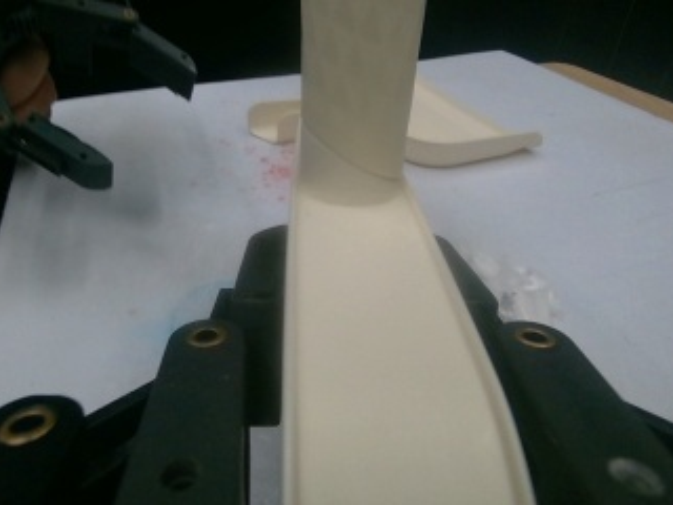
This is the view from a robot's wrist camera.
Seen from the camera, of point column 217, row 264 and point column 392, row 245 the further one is point column 217, row 264.
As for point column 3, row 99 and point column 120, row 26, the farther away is point column 120, row 26.
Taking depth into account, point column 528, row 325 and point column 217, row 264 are 17.2 centimeters apart.
